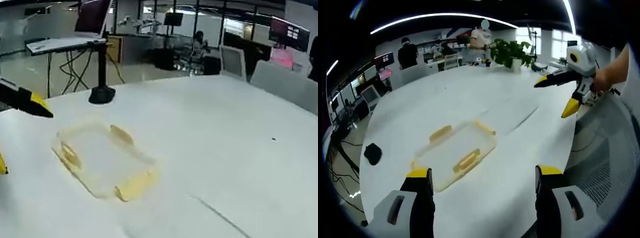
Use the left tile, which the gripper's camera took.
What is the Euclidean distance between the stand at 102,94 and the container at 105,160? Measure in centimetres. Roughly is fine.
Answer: 26 cm.
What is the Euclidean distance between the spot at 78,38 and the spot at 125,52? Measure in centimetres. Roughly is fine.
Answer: 403 cm.
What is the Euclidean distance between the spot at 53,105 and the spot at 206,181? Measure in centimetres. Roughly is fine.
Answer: 42 cm.
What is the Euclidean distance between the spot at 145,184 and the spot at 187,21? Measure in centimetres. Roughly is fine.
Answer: 571 cm.
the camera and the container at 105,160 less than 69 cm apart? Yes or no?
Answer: Yes.
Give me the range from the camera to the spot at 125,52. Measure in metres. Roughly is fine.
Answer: 4.57 m.
